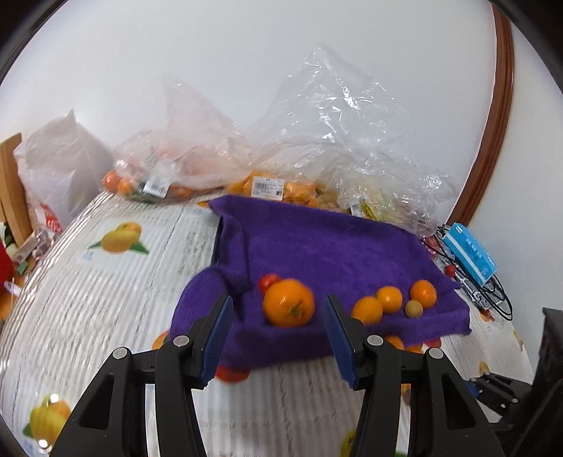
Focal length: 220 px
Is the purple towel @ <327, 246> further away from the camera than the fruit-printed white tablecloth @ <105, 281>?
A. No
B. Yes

B.

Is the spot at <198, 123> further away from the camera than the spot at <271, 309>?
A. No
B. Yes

B.

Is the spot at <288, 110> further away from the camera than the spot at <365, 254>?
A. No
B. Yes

A.

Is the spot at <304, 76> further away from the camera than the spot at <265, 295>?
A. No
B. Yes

B.

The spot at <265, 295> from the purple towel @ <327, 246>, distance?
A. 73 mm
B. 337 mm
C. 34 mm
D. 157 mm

D.

